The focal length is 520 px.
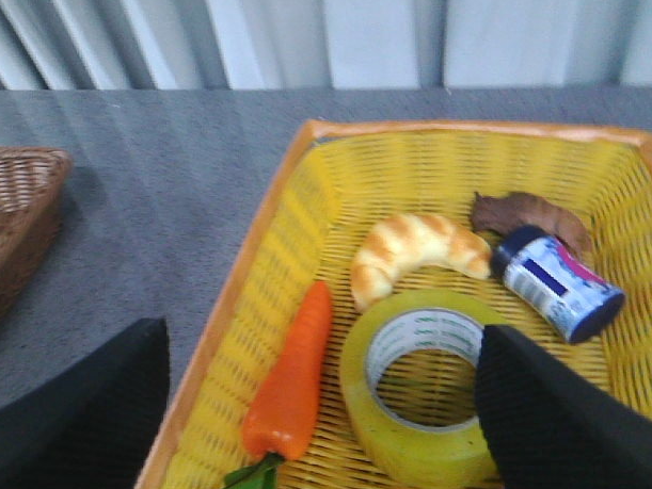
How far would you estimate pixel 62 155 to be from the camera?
0.501m

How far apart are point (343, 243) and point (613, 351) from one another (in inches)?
8.38

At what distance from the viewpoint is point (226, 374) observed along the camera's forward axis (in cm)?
33.1

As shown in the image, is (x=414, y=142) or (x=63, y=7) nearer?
(x=414, y=142)

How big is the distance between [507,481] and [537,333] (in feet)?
0.979

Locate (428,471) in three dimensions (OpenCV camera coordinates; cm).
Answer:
(5.5, 12.2, 28.9)

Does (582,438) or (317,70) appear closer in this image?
(582,438)

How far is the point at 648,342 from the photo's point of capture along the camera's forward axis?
32.9 cm

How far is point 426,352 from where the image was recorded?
381mm

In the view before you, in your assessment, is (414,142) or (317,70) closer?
(414,142)

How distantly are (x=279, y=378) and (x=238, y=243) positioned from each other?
180 millimetres

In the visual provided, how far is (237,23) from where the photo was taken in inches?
23.75

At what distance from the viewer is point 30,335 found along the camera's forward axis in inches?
17.49

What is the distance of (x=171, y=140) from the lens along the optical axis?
0.607 meters

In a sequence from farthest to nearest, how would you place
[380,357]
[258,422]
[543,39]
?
[543,39] > [380,357] > [258,422]

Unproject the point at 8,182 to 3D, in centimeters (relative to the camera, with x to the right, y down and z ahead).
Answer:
(-31.9, -6.2, 52.9)

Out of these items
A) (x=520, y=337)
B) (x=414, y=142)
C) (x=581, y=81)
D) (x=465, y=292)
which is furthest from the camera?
(x=581, y=81)

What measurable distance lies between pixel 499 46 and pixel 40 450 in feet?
1.916

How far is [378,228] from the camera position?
16.21 inches

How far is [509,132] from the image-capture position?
43.6 centimetres

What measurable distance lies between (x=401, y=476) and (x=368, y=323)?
92mm

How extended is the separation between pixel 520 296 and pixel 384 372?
4.35 inches

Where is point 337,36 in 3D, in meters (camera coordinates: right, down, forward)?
(0.013, -0.237, 0.595)
